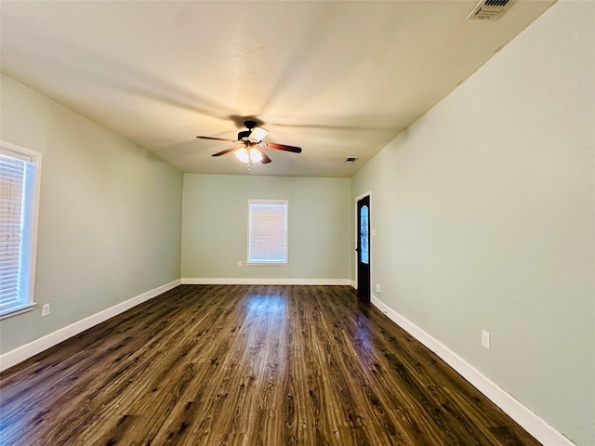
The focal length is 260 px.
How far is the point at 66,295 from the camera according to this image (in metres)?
2.85

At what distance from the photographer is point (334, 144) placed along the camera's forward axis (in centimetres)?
390

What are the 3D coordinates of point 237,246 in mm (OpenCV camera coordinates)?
(-1409, 557, 6047)

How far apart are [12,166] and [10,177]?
0.10 meters

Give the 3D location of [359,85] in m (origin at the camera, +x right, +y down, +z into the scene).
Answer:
(0.56, -1.24, 2.33)

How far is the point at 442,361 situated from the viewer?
2398mm

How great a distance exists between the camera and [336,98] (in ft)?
8.34

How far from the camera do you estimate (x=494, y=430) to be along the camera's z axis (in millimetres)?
1556

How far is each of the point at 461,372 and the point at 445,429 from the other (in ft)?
2.56

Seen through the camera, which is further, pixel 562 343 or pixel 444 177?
pixel 444 177

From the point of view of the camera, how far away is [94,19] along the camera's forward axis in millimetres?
1642

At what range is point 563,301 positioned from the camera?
140 cm

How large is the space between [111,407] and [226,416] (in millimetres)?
804

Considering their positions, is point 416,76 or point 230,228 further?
point 230,228

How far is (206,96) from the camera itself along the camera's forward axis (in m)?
2.55

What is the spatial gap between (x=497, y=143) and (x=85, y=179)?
4.16 meters

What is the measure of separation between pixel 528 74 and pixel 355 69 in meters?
1.14

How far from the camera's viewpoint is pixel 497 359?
182cm

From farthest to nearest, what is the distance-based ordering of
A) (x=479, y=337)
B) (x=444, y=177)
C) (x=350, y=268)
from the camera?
(x=350, y=268) → (x=444, y=177) → (x=479, y=337)

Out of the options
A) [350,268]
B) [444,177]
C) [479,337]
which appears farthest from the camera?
[350,268]

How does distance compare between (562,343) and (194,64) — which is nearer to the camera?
(562,343)

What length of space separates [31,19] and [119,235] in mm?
2712

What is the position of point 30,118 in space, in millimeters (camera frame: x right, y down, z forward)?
(-2499, -978, 2406)
